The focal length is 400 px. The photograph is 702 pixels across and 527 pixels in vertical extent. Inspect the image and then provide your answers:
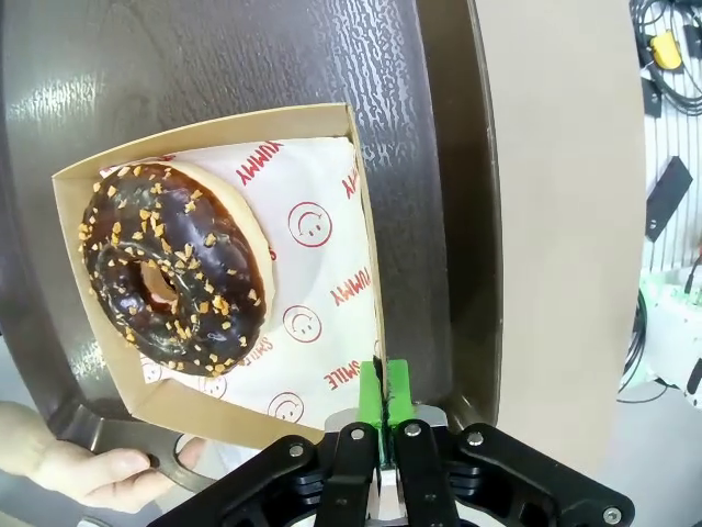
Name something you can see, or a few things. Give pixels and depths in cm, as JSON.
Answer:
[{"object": "chocolate donut", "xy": [214, 265], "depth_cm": 13.0}]

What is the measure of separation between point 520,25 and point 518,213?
204 millimetres

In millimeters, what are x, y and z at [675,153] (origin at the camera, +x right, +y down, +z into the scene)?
(560, -198, 498)

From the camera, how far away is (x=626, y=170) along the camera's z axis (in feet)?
1.236

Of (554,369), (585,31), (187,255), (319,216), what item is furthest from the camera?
(554,369)

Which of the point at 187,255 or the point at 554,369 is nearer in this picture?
the point at 187,255

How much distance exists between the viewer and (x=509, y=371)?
458mm

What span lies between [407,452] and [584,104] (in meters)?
0.423

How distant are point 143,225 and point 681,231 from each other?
2.595 feet

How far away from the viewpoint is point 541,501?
0.246ft

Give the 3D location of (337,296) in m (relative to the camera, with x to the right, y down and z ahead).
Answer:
(-0.005, 0.012, 0.160)

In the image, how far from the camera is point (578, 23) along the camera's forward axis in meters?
0.327

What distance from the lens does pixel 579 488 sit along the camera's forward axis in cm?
7.2

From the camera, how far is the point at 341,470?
3.54 inches

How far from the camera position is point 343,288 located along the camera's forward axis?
0.158 m

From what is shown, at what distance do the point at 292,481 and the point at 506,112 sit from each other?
38.7 centimetres

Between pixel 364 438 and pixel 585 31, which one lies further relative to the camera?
pixel 585 31

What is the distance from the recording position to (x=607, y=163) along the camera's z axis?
0.376m
